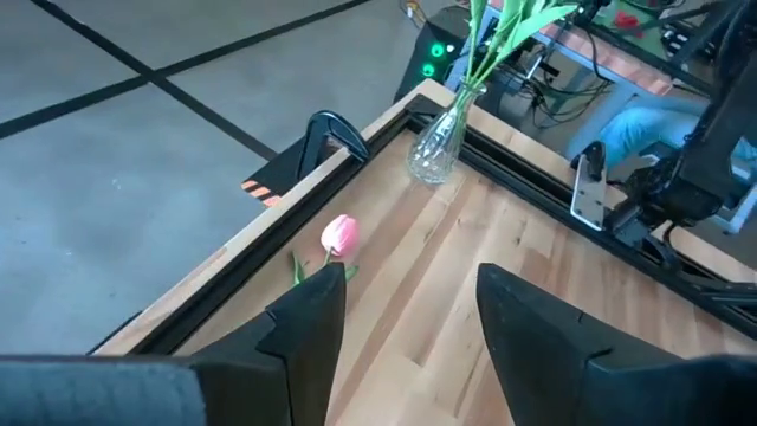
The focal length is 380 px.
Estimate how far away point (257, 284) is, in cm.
36.7
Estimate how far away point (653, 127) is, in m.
1.546
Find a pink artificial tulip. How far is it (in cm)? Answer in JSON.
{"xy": [340, 231], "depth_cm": 40.4}
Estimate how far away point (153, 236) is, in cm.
129.4
